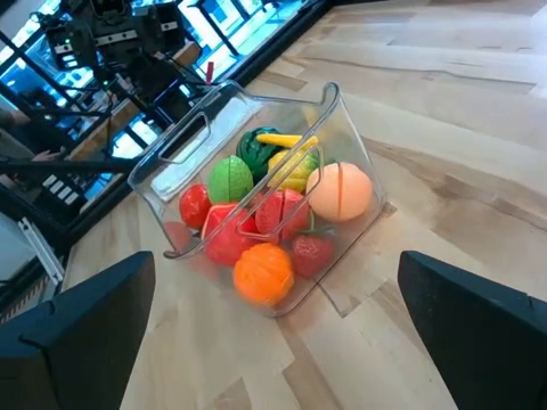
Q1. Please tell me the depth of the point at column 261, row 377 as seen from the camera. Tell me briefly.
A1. The range from the camera to the point at column 261, row 377 is 26.8 cm.

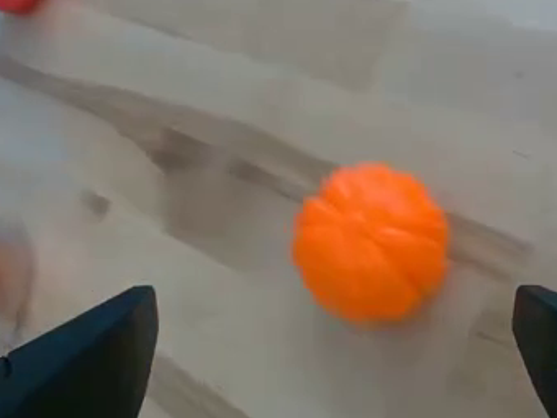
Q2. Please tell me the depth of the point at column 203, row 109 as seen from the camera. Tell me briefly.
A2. The range from the camera to the point at column 203, row 109 is 25.1 cm.

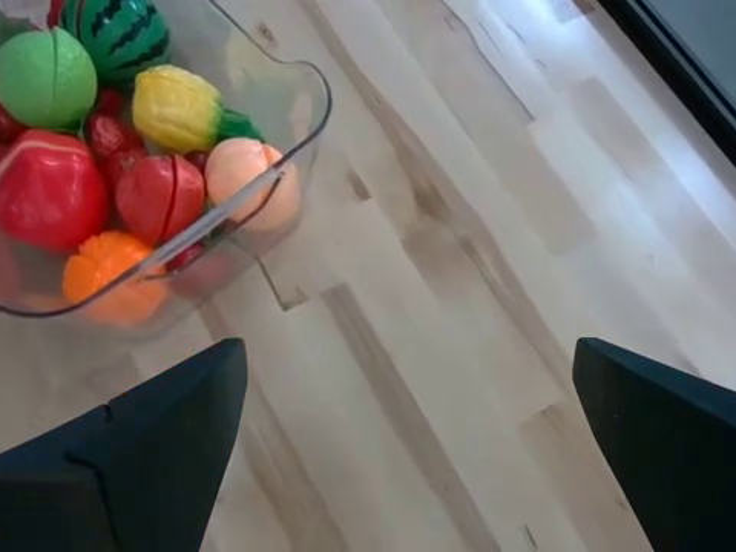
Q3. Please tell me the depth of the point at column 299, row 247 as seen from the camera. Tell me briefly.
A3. The range from the camera to the point at column 299, row 247 is 32.0 cm.

